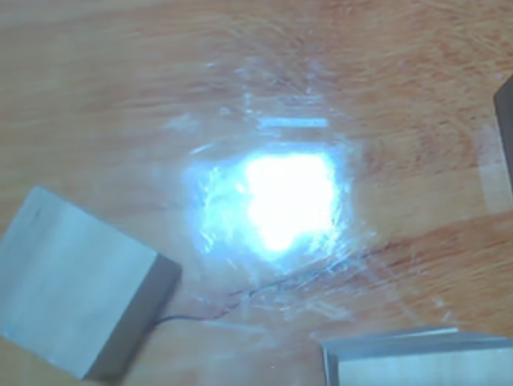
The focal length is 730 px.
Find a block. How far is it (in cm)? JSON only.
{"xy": [75, 286], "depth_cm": 30.0}
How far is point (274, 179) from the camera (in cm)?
36.7
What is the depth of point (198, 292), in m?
0.361
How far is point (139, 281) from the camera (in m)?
0.302
